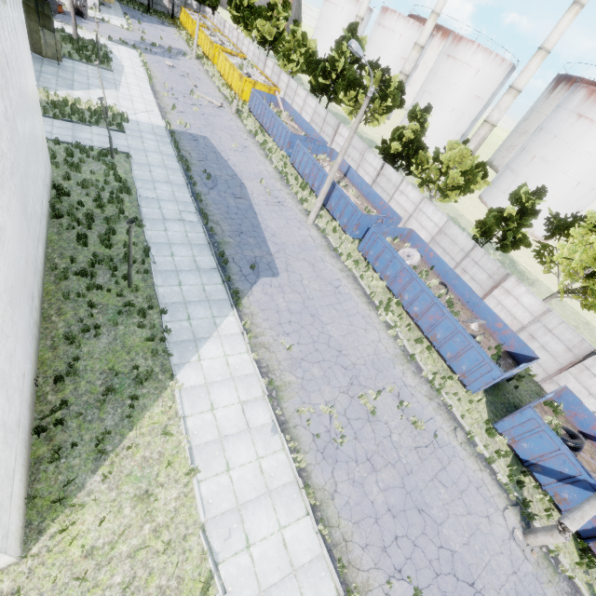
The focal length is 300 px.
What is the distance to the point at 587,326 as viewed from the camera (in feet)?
95.0

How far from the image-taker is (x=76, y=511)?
7426 millimetres

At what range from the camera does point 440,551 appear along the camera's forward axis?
32.7ft

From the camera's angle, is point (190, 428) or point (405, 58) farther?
point (405, 58)

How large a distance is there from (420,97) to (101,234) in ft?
211

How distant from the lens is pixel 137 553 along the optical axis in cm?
732

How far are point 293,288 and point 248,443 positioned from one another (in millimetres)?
8522

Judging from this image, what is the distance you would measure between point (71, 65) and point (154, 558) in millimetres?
35716

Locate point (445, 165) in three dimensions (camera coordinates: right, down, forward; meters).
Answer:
(12.78, -11.49, 25.80)

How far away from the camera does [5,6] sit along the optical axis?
8.66 meters

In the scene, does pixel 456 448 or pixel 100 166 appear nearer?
pixel 456 448

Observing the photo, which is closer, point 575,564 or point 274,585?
point 274,585

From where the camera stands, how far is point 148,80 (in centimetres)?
2970

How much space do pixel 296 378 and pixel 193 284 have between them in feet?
21.1

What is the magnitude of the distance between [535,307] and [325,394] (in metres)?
15.6

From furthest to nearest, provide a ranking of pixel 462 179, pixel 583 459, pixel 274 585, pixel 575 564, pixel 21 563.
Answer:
pixel 462 179
pixel 583 459
pixel 575 564
pixel 274 585
pixel 21 563

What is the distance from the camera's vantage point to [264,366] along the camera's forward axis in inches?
485

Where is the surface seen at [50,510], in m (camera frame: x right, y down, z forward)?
(-6.03, 5.19, 7.27)

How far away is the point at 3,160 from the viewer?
24.3ft

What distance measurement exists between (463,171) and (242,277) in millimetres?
21920

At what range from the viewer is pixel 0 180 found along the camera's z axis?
7.09 meters

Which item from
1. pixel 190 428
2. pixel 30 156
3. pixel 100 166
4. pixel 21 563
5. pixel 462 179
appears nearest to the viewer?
pixel 21 563

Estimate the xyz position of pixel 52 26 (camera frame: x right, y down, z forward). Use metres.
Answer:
(-18.75, -20.74, 22.77)
